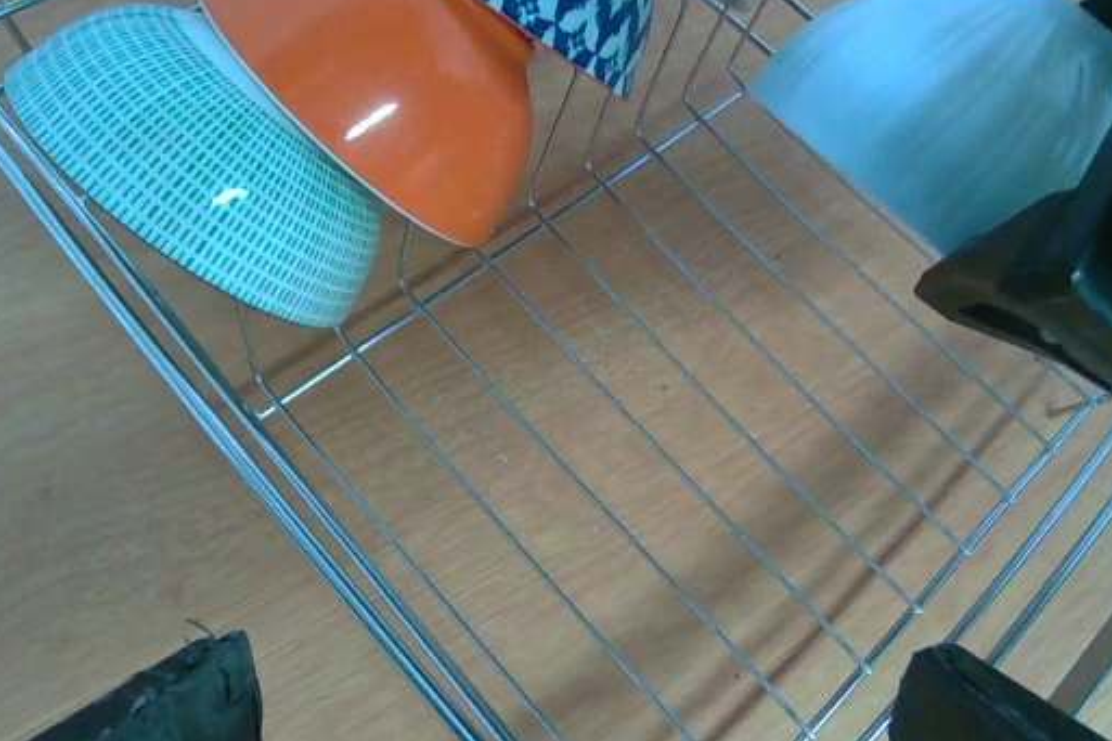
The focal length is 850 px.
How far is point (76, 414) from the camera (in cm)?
29.5
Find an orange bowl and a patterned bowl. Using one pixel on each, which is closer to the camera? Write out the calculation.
Orange bowl: pixel (406, 76), depth ≈ 22.3 cm
Patterned bowl: pixel (135, 98), depth ≈ 20.2 cm
Comparison: 20.2 < 22.3
Closer to the camera: patterned bowl
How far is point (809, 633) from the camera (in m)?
0.302
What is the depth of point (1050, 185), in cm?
19.6
